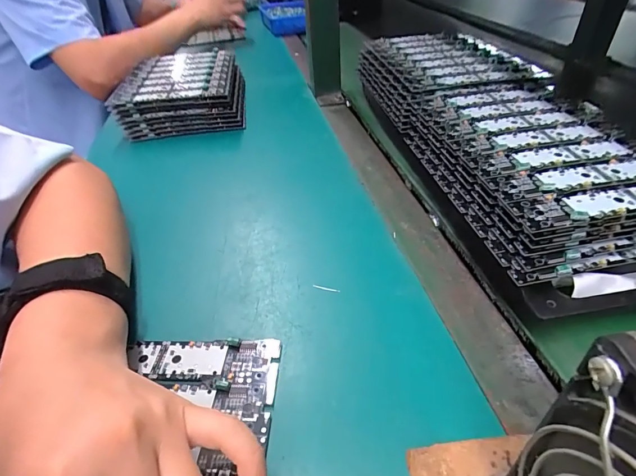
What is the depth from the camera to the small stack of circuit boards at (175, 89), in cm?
55.2
